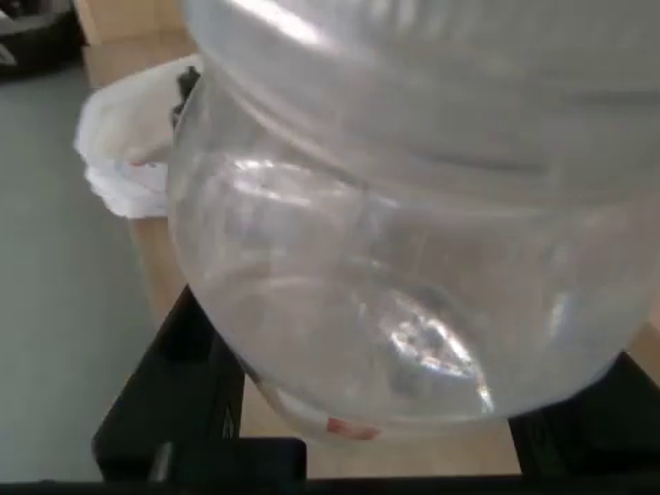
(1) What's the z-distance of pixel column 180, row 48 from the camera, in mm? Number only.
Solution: 896
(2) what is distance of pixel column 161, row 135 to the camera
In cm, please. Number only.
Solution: 61.6
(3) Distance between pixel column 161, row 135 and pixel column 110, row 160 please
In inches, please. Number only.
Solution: 3.4
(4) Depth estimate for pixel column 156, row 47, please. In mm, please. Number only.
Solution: 888
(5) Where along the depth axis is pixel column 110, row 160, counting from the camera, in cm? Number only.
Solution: 55.6
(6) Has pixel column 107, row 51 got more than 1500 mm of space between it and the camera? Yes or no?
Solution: no
